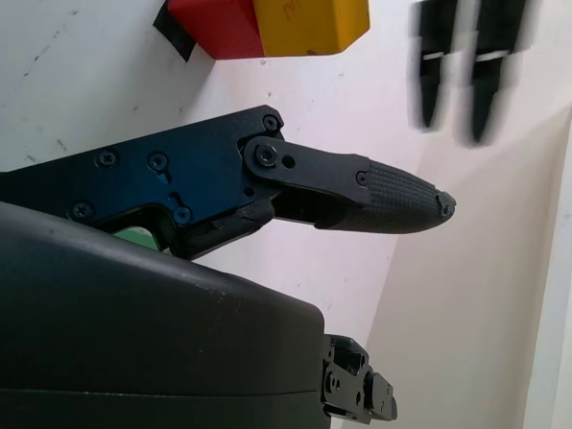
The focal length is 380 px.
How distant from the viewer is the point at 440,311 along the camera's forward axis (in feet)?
2.298

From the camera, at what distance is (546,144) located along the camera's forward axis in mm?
744

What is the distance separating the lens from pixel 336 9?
0.561 ft

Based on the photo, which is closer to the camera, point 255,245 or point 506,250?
point 255,245

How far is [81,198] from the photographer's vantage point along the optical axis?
2.84 inches

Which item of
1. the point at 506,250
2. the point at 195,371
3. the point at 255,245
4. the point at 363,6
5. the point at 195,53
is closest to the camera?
the point at 195,371

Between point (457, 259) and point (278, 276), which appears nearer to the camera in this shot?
point (278, 276)

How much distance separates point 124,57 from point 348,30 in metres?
0.112

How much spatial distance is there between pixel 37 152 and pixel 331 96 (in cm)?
27.6

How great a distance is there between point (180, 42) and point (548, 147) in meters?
0.791

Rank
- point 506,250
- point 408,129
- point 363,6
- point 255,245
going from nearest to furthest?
point 363,6, point 255,245, point 408,129, point 506,250

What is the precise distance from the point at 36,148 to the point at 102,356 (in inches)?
5.66

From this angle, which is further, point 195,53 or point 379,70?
point 379,70

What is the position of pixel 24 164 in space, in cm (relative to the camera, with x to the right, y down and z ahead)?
(-11.1, -2.1, 16.0)

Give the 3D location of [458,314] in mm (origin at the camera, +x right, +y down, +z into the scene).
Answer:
(322, 186, 694)

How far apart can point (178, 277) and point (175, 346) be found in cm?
1.1

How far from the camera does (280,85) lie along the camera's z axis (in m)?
0.302

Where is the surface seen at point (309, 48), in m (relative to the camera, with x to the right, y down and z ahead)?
(0.012, -0.083, 0.189)

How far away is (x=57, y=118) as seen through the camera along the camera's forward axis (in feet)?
0.550

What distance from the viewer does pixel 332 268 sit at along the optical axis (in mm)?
469

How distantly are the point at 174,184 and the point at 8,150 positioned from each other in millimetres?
118

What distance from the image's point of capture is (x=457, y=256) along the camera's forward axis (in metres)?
0.716

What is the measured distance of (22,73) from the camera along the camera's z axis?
15.4 centimetres
